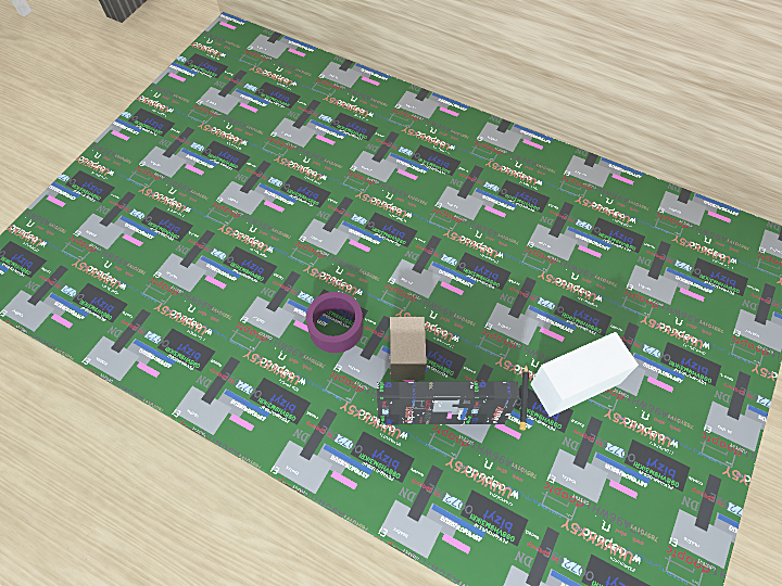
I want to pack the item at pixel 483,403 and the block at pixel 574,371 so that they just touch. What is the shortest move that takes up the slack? 66 mm
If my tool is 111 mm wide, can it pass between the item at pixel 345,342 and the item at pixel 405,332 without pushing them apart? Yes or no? no
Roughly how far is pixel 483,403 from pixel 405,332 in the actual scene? 184 mm
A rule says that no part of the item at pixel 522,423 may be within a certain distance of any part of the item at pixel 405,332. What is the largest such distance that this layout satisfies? 169 mm
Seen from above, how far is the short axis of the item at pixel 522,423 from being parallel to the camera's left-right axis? 9 deg
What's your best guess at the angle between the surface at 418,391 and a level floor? 0 deg
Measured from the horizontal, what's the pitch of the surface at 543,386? 90 deg
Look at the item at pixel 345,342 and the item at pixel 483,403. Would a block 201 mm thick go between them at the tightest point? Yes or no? no
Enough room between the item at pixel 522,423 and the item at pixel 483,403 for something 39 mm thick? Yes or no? no
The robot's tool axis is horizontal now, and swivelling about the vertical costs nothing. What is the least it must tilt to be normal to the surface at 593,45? 0 deg
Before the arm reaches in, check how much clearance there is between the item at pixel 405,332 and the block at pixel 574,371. 186 mm
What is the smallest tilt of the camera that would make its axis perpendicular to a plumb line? 62 deg
